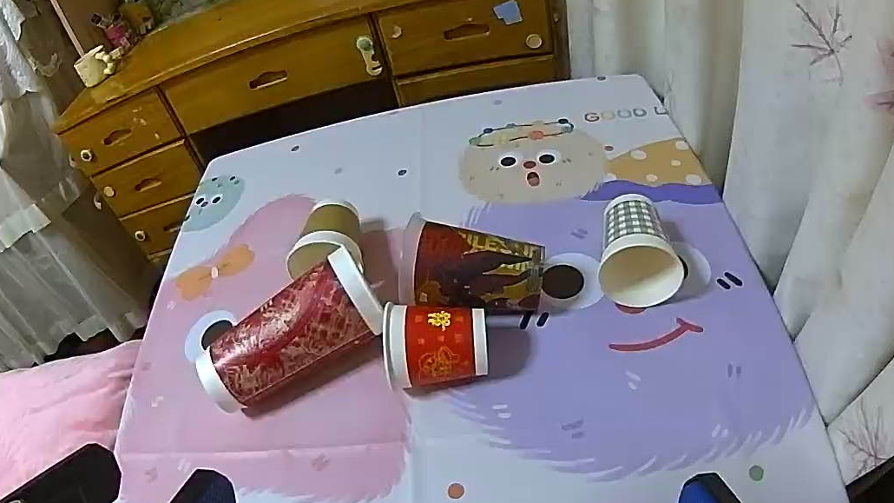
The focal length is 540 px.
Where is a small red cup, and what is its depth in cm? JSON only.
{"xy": [439, 347], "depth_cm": 45.0}
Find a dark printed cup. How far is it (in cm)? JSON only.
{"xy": [478, 265], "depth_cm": 49.0}
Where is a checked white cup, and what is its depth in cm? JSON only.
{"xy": [640, 252], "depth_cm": 49.8}
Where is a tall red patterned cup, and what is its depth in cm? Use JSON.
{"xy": [292, 347], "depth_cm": 46.6}
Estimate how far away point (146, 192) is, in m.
1.285
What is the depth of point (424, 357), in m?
0.449
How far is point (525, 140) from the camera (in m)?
0.665
